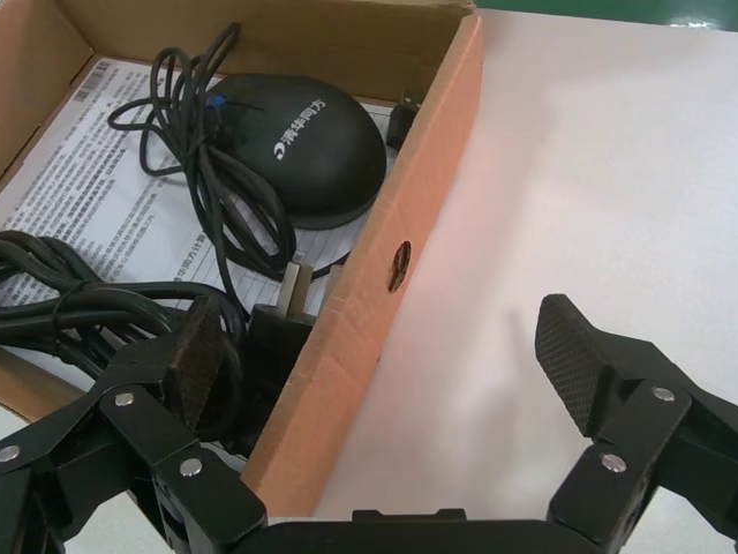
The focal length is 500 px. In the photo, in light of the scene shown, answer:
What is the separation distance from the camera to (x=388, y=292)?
171mm

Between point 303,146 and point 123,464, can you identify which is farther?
point 303,146

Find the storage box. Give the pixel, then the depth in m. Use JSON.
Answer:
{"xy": [364, 313], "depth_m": 0.156}

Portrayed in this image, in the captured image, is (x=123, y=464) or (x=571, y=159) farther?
(x=571, y=159)

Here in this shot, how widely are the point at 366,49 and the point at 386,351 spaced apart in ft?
0.415

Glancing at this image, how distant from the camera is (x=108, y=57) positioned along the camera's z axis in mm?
284

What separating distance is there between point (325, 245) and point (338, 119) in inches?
1.97

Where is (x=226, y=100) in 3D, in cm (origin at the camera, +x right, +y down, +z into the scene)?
(-5.9, -7.3, 20.7)

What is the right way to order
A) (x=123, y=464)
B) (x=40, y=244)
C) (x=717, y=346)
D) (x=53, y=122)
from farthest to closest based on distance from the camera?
1. (x=53, y=122)
2. (x=40, y=244)
3. (x=717, y=346)
4. (x=123, y=464)

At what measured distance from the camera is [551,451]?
0.531ft

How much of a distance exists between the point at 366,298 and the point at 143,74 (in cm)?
20.9

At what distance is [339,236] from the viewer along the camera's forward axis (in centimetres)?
20.9

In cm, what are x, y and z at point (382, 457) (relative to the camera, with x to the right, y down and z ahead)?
(0.4, 6.2, 17.3)

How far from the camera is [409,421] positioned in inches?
6.86

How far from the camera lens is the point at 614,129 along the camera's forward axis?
19.6cm

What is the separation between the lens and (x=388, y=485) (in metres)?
0.169

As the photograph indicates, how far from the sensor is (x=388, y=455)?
17.3 centimetres

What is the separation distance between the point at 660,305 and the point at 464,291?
0.064 m
